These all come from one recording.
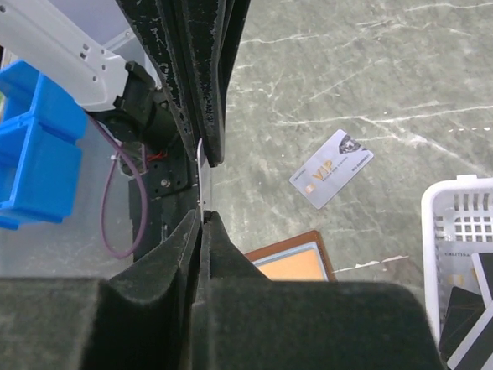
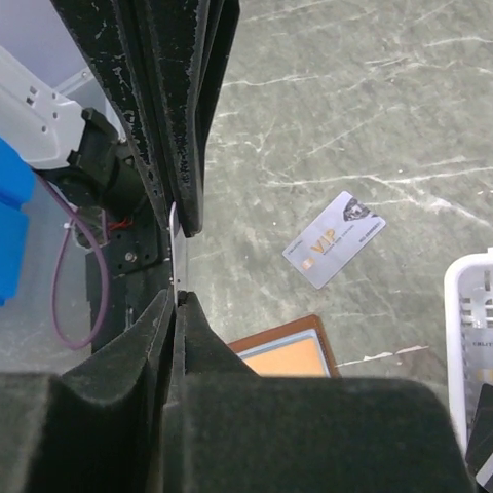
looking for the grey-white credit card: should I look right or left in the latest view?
right
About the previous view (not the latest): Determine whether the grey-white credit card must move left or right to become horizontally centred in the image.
left
